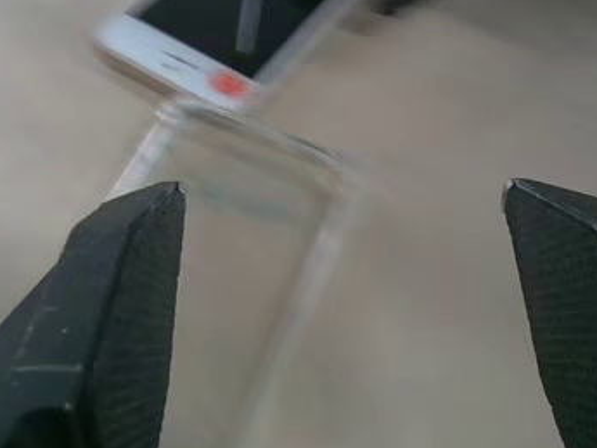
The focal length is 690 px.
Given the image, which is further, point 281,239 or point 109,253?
point 281,239

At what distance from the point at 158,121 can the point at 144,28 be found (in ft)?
0.121

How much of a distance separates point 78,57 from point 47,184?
0.161 feet

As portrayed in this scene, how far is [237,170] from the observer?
191mm

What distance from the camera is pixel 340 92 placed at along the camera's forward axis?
0.207m

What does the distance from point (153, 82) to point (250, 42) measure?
0.115 feet

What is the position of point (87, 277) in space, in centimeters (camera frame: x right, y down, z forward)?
(-2.1, 0.5, 7.0)

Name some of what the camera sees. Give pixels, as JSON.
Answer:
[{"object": "case", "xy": [251, 210]}]

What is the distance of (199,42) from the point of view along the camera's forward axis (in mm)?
212

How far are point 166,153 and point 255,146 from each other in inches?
0.99

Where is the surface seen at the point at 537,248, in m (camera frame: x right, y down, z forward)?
(0.032, 0.003, 0.093)

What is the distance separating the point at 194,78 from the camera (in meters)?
0.203

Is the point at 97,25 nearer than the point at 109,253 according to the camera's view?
No

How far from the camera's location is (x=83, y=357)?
6.2 centimetres

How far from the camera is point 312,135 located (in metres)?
0.196

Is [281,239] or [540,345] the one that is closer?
[540,345]

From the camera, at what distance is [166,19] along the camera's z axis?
21.5 cm

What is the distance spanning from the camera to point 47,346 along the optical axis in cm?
6.3
